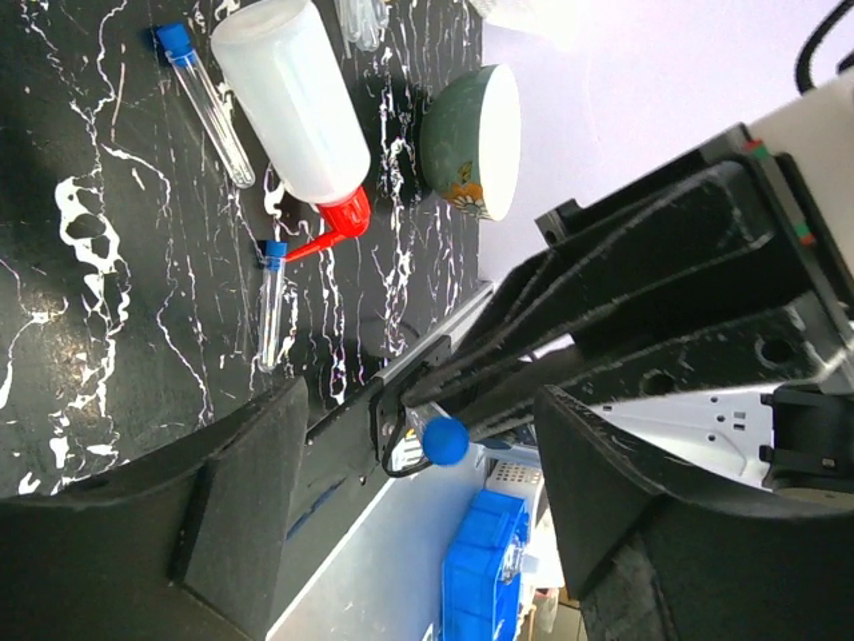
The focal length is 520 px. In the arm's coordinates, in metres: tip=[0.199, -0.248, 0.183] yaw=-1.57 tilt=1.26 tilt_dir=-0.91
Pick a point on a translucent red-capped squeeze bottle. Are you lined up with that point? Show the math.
Translucent red-capped squeeze bottle: at (294, 114)
Where the gripper would land, going straight down: (35, 329)
Gap right in the image ≈ 0.122 m
Gap up in the image ≈ 0.098 m
Image right, in the arm's axes = (cos(yaw), sin(yaw)) = (cos(-1.57), sin(-1.57)) = (0.001, -1.000)
Image up, in the arm's axes = (-sin(yaw), cos(yaw)) = (1.000, 0.001)
Move = gap right × image right + gap up × image up = 0.122 × (0.001, -1.000) + 0.098 × (1.000, 0.001) = (0.098, -0.122) m
New position = tip + move = (0.199, -0.248) + (0.098, -0.122) = (0.297, -0.370) m
Distance to move = √(0.098² + (-0.122)²) = 0.156 m
Lined up (within 0.02 m)? 0.156 ≥ 0.02, so no
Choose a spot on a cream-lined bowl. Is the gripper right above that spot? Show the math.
Cream-lined bowl: at (474, 140)
Where the gripper would land, going straight down: (35, 329)
Gap right in the image ≈ 0.352 m
Gap up in the image ≈ 0.106 m
Image right, in the arm's axes = (cos(yaw), sin(yaw)) = (cos(-1.57), sin(-1.57)) = (0.001, -1.000)
Image up, in the arm's axes = (-sin(yaw), cos(yaw)) = (1.000, 0.001)
Move = gap right × image right + gap up × image up = 0.352 × (0.001, -1.000) + 0.106 × (1.000, 0.001) = (0.106, -0.352) m
New position = tip + move = (0.199, -0.248) + (0.106, -0.352) = (0.305, -0.600) m
Distance to move = √(0.106² + (-0.352)²) = 0.368 m
Lined up (within 0.02 m)? 0.368 ≥ 0.02, so no
